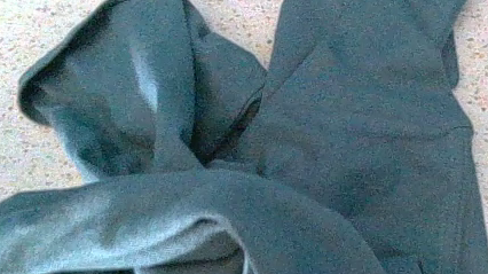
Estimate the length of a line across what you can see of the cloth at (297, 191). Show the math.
Physical size ≈ 21.6 cm
Edges: (14, 197), (476, 188)
Size in the image = √((476 − 14)² + (197 − 188)²) = 462 px
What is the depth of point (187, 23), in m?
0.270
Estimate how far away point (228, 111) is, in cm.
25.3
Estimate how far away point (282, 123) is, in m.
0.234
